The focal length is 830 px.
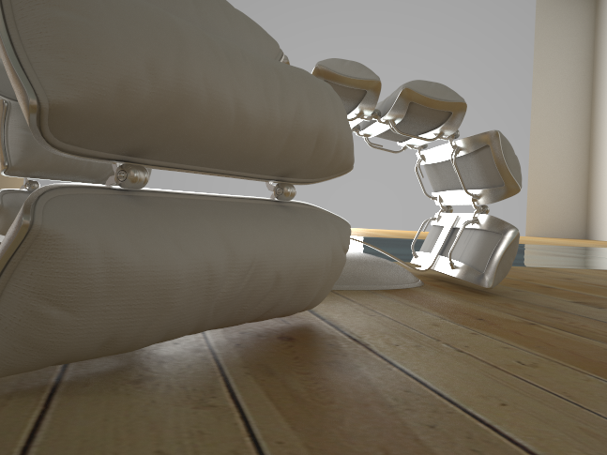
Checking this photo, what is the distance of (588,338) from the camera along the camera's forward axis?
995mm

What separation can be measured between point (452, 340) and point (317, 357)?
0.71ft

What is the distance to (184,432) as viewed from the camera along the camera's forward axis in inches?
20.2

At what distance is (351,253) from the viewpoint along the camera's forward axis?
1.65 metres

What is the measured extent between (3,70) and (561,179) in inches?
281

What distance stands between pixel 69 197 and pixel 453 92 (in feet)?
3.27

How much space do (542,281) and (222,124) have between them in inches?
53.3

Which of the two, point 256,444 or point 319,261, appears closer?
point 256,444

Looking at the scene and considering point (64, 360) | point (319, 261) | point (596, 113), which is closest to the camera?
point (64, 360)

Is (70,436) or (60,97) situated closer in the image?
(70,436)

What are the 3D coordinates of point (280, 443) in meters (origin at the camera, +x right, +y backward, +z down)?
(-0.01, -0.50, 0.13)

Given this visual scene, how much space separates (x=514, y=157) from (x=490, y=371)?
2.67 feet

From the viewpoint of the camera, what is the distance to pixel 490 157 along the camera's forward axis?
149cm

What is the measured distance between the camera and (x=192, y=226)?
2.34 feet

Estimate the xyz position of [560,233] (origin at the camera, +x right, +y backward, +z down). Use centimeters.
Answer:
(251, -800, 6)

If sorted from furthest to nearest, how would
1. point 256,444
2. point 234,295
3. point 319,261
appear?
point 319,261 > point 234,295 > point 256,444

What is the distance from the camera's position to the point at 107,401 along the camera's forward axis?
0.58 m

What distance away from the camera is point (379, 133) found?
1.79 m

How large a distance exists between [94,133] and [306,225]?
1.17 feet

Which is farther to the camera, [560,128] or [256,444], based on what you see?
[560,128]

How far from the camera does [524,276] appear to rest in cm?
208

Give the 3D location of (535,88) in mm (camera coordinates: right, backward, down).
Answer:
(2254, -7903, -1350)

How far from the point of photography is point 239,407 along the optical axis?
0.58m
